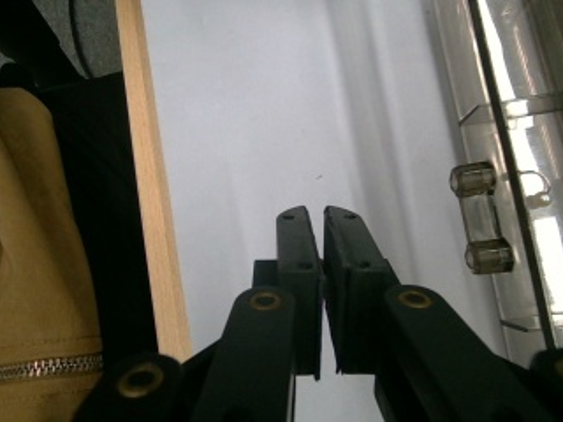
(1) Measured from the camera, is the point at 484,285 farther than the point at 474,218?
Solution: Yes.
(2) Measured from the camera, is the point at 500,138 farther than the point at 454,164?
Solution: No.
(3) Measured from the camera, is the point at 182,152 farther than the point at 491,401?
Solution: Yes.
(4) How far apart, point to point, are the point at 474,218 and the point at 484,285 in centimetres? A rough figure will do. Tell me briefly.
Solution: Looks like 6 cm.
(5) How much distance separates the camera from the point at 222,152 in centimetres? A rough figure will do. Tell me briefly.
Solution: 18 cm.
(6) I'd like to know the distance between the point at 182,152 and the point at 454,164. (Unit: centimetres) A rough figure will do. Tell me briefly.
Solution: I'd say 12 cm.
